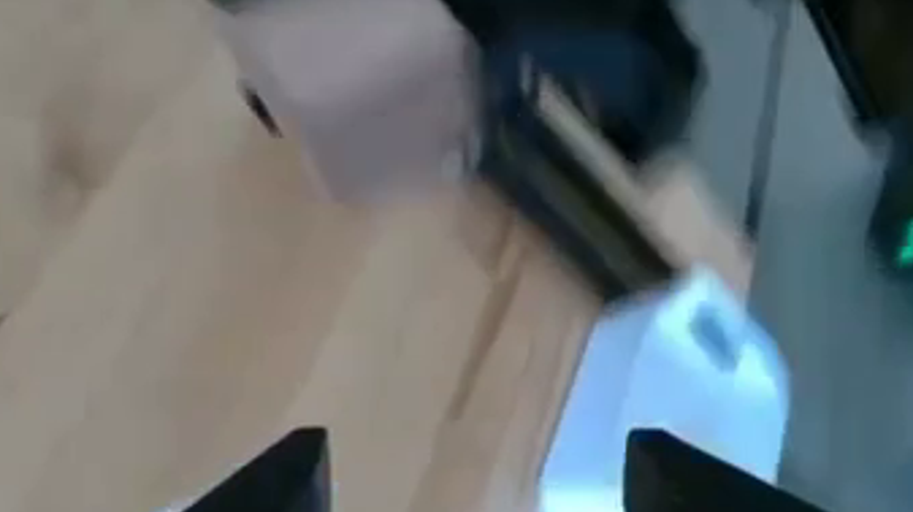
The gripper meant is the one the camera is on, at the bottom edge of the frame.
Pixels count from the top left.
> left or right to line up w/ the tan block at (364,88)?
left
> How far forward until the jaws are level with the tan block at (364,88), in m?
0.047 meters
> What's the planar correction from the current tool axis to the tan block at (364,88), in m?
left by 0.014 meters / up by 0.044 meters
